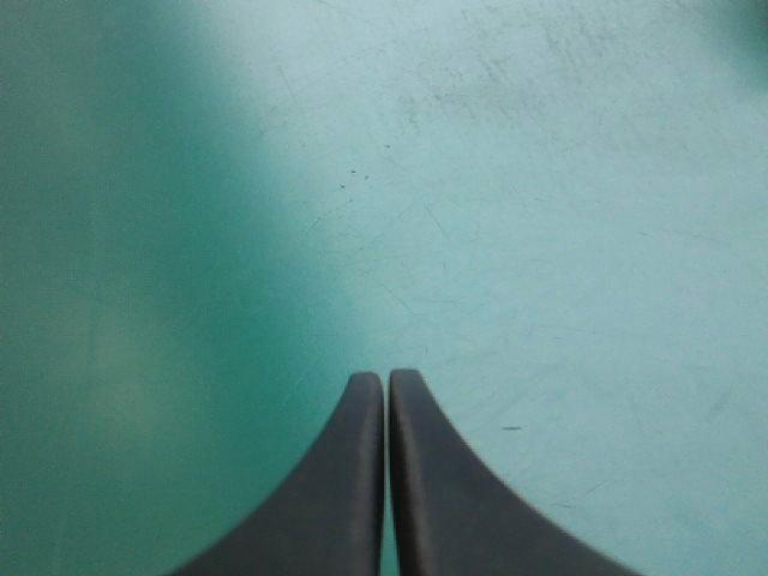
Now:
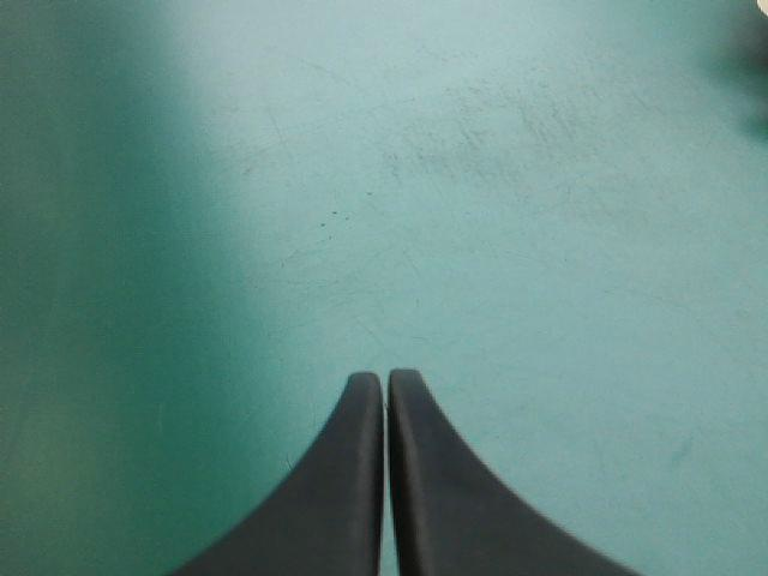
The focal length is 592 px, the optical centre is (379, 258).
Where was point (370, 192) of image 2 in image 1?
[388, 144]
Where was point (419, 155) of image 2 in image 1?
[436, 95]
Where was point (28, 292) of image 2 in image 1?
[68, 284]
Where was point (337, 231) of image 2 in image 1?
[358, 191]
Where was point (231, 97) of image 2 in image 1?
[234, 49]
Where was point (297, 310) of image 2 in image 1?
[325, 281]
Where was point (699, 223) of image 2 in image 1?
[743, 145]
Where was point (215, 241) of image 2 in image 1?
[237, 215]
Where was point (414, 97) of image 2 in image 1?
[427, 26]
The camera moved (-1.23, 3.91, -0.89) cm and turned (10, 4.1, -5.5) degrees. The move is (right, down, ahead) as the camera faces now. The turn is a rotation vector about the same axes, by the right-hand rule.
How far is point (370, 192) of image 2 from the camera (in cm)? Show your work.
In image 1: (388, 144)
Lens distortion: small
Without the rotation = (388, 144) rotated by (-10, -4.1, 5.5) degrees = (352, 248)
Shift in y = 248 - 192 = 56 px
Pixels from centre = 248 - 258 = -10 px
Depth = (focal length * move down - pixels from centre * move ahead) / shift = (592 * 3.91 - (-10) * (-0.89)) / 56 = (2314.72 - 8.9) / 56 = 2305.82 / 56 = 41.2 cm
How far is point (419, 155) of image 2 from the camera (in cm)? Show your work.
In image 1: (436, 95)
Lens distortion: small
Without the rotation = (436, 95) rotated by (-10, -4.1, 5.5) degrees = (402, 206)
Shift in y = 206 - 155 = 51 px
Pixels from centre = 206 - 258 = -52 px
Depth = (focal length * move down - pixels from centre * move ahead) / shift = (592 * 3.91 - (-52) * (-0.89)) / 51 = (2314.72 - 46.28) / 51 = 2268.44 / 51 = 44.5 cm
